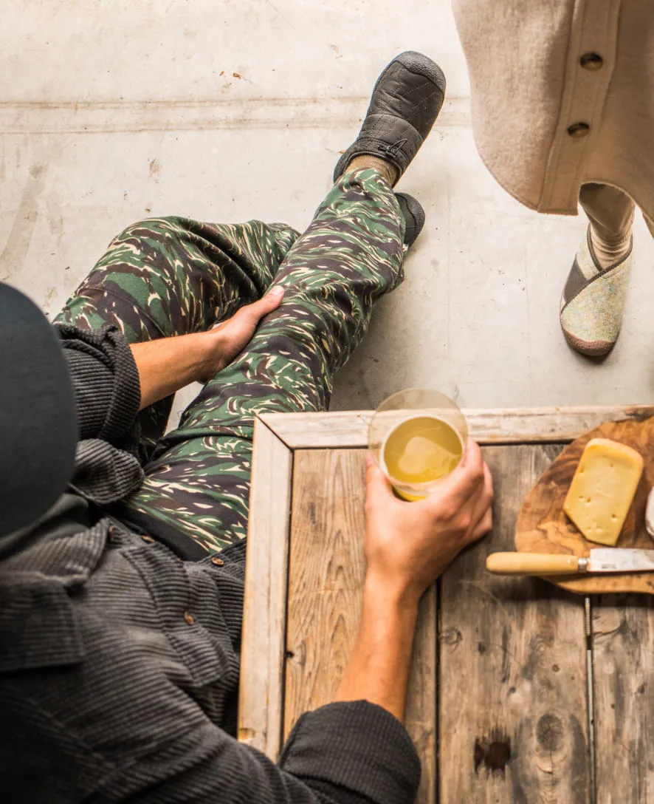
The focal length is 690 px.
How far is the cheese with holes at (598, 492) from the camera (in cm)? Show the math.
Endpoints: (621, 443), (585, 538)
True size ≈ 10.7 cm
Apparent size = √((621 − 585)² + (538 − 443)²) = 102 px
Distance from the camera = focal length × true size / apparent size = 690 × 10.7 / 102 = 72.4 cm
